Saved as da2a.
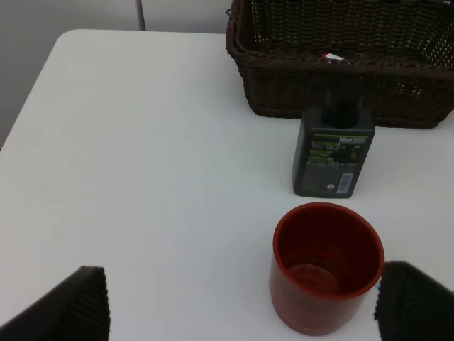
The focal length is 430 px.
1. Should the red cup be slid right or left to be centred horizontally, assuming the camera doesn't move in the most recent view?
Left.
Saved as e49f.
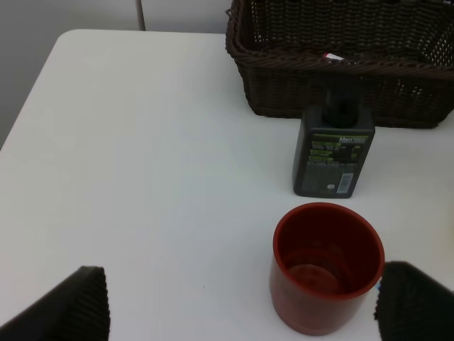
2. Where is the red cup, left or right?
Right.
